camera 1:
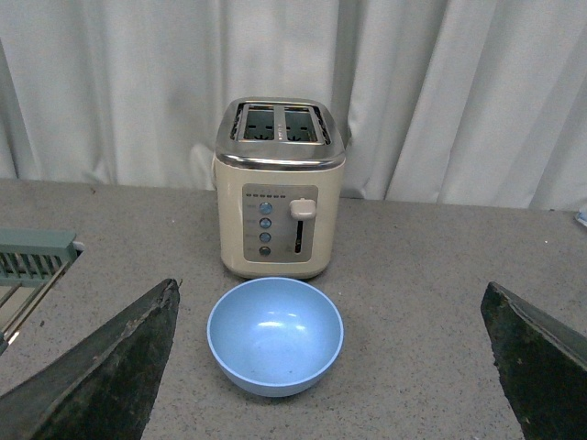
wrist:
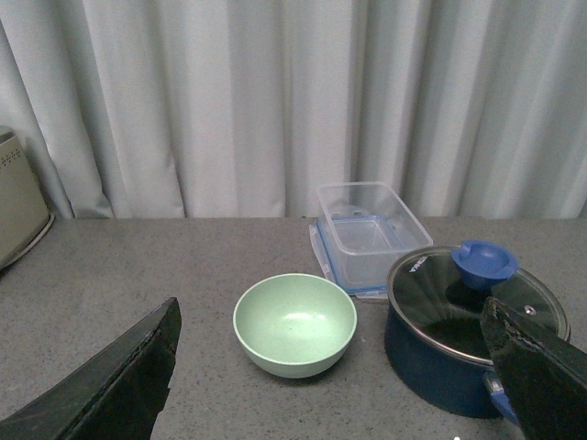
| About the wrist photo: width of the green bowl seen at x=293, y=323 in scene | 131 millimeters |
